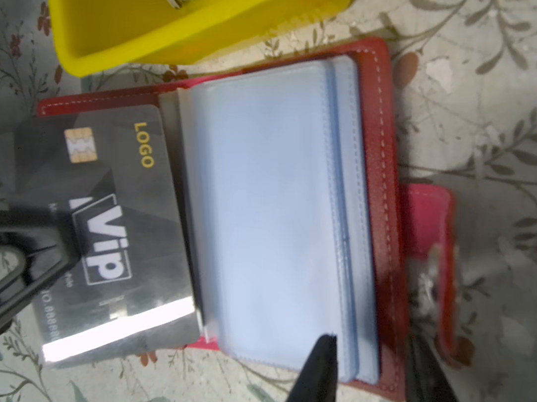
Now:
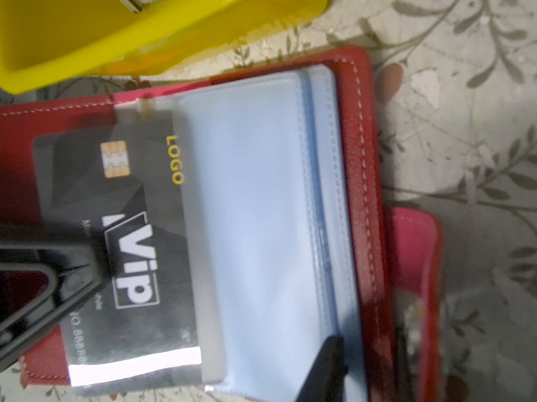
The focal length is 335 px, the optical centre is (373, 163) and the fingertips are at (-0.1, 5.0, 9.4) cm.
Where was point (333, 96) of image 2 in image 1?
[355, 83]
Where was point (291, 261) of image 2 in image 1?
[312, 233]
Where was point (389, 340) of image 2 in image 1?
[402, 307]
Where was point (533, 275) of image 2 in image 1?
[534, 243]
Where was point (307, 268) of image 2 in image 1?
[327, 239]
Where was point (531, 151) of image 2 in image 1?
[534, 131]
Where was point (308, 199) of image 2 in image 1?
[329, 177]
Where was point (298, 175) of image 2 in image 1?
[320, 156]
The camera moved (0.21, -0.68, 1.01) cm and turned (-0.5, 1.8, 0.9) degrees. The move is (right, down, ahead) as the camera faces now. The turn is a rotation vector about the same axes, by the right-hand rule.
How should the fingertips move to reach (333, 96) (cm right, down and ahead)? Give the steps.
Match in image 1: (355, 83)
Lens distortion: small, but non-square pixels can throw off triangulation
Estimated depth: about 8.9 cm
Right of the camera = (x - centre x) * depth / focal length = (333 - 373) * 8.9 / 335 = -1.1 cm
Down from the camera = (y - centre y) * depth / focal length = (96 - 163) * 8.9 / 335 = -1.8 cm
From the fingertips = (right, down, depth) - fingertips = (-1.1, -1.8, 8.9) - (-0.1, 5.0, 9.4) = (-1.0, -6.8, -0.5) cm
Between the fingers? no
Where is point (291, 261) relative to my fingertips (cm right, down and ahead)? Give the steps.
Match in image 1: (312, 233)
Lens distortion: small
Corrected for the turn = (312, 233) rotated by (0.5, -1.8, -0.9) degrees = (302, 231)
Parallax in y = 231 - 261 = -30 px
Pixels from centre = 231 - 163 = 68 px
Depth = (focal length * move down - pixels from centre * move ahead) / parallax = (335 * (-0.68) - 68 * 1.01) / (-30) = (-227.8 - 68.68) / (-30) = -296.48 / (-30) = 9.9 cm
Right of the camera: about -2.4 cm
Down from the camera: about 2.7 cm
From the fingertips = (right, down, depth) - fingertips = (-2.4, 2.7, 9.9) - (-0.1, 5.0, 9.4) = (-2.3, -2.3, 0.5) cm
Between the fingers? no
